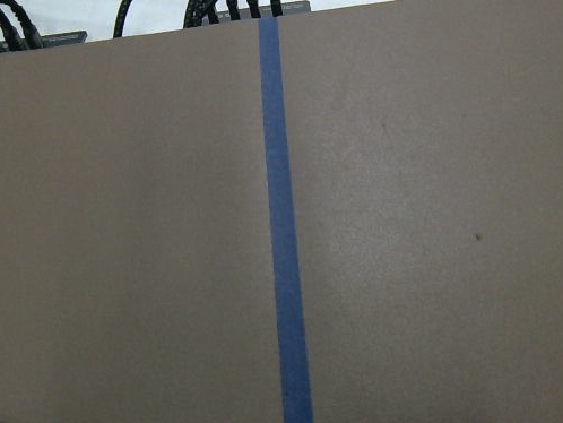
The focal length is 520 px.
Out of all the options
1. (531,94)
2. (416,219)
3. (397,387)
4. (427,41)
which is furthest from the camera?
(427,41)

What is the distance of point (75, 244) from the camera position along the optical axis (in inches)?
8.74

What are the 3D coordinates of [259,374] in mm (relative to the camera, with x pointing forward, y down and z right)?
(190, 59, -8)

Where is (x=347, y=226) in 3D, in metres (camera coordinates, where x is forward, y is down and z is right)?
(0.214, 0.006, 0.027)

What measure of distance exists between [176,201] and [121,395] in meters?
0.080

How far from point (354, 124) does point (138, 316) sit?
0.124m

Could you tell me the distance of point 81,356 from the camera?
0.654ft

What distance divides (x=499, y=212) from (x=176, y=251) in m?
0.132

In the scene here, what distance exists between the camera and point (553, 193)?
21.2 centimetres

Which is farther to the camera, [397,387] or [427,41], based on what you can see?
[427,41]

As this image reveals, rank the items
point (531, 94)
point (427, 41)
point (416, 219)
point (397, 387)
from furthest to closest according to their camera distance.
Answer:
point (427, 41) → point (531, 94) → point (416, 219) → point (397, 387)

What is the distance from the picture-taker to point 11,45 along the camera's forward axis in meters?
0.362

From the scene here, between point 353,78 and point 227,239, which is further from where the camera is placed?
point 353,78

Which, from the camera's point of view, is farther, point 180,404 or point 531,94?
point 531,94

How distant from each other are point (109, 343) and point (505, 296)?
15.0 cm

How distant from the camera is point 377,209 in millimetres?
216

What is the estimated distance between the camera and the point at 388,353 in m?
0.189

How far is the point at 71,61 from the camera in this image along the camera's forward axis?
27.3 centimetres

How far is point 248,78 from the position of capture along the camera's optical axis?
256 millimetres

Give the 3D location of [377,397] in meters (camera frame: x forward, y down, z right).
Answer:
(0.183, 0.064, 0.033)

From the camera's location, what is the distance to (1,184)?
240 mm

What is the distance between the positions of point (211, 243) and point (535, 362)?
0.128m
